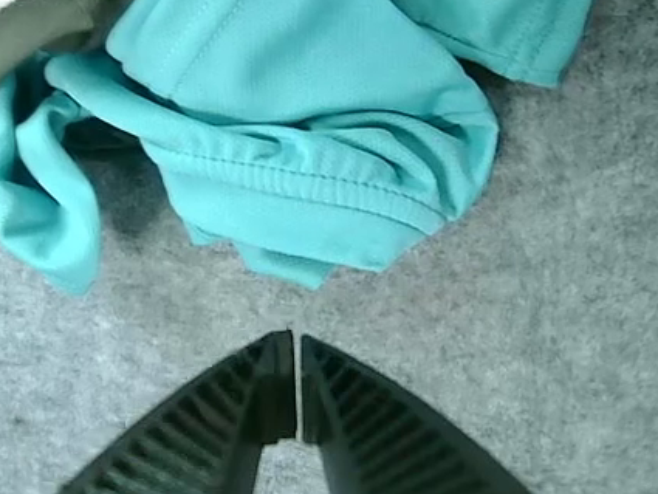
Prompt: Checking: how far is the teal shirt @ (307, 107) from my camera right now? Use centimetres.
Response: The teal shirt @ (307, 107) sits about 20.5 cm away.

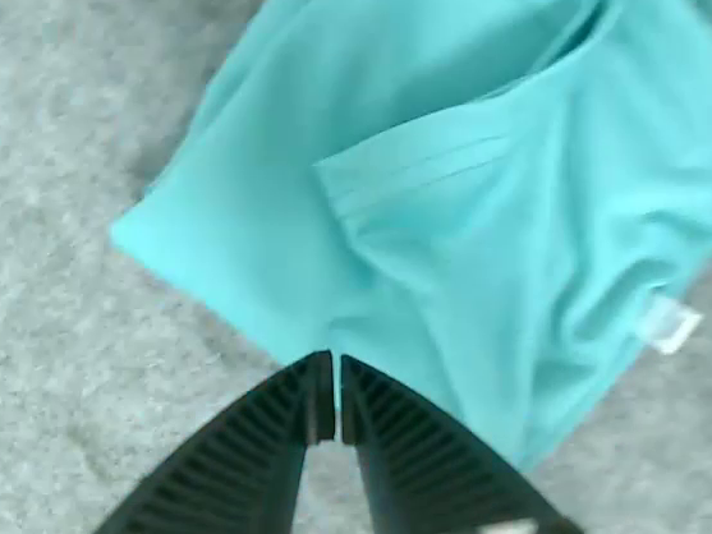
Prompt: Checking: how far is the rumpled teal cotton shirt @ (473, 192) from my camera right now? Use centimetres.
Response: The rumpled teal cotton shirt @ (473, 192) sits about 18.6 cm away.

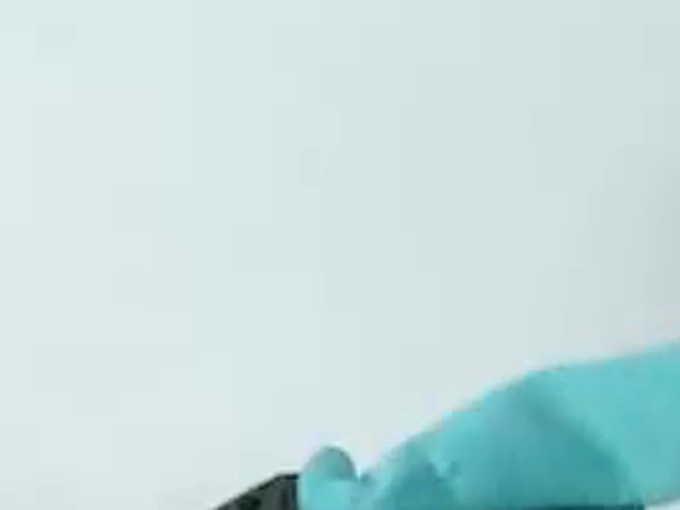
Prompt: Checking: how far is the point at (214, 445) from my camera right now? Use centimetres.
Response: The point at (214, 445) sits about 60.2 cm away.

